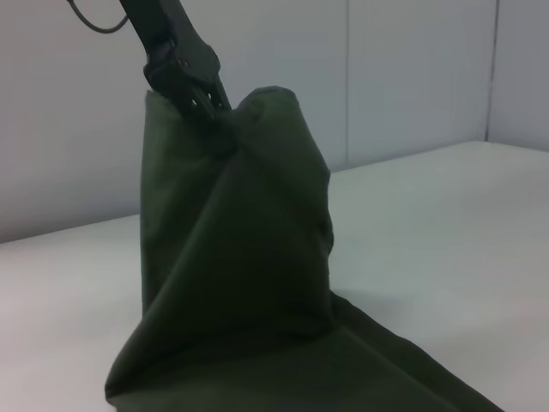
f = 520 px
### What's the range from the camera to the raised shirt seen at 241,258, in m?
0.44 m

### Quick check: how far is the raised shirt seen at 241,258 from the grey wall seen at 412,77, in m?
0.79 m

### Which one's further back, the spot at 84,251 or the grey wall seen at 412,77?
The grey wall seen at 412,77

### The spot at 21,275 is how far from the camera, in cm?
66 cm

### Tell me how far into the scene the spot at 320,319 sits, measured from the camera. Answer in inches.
18 in

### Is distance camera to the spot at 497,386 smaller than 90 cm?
Yep

